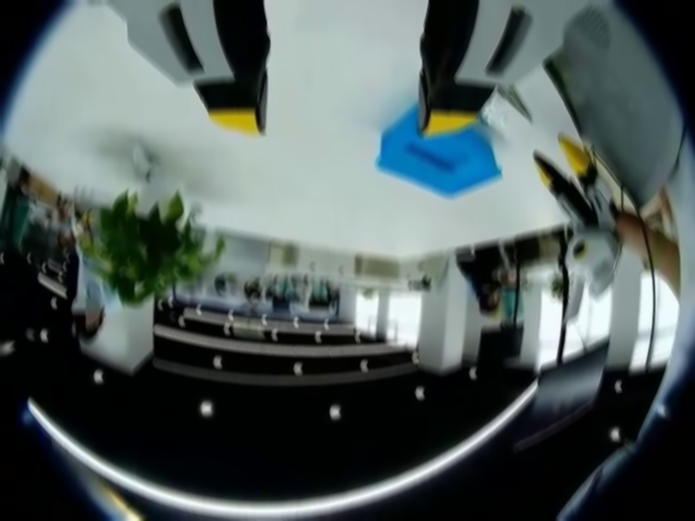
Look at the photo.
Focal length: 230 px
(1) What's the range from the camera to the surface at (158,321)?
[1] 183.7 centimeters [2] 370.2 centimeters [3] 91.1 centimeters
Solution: 2
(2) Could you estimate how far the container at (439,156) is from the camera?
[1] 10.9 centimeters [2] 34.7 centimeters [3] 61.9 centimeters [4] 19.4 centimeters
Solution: 2
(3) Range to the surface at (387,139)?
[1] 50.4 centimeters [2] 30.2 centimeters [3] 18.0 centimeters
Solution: 2
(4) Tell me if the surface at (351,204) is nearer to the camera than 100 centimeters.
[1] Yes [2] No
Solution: 1
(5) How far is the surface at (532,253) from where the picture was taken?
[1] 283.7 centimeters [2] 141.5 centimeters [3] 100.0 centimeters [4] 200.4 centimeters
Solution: 4
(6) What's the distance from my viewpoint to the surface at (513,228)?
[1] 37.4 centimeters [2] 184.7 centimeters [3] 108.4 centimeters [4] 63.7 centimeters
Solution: 4
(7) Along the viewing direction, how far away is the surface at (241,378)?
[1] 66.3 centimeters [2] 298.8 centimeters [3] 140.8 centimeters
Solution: 2
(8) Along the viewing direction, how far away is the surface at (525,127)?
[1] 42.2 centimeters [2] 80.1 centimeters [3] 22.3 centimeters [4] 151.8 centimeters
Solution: 3
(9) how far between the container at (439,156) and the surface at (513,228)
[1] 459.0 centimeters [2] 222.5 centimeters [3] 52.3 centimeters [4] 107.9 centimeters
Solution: 3
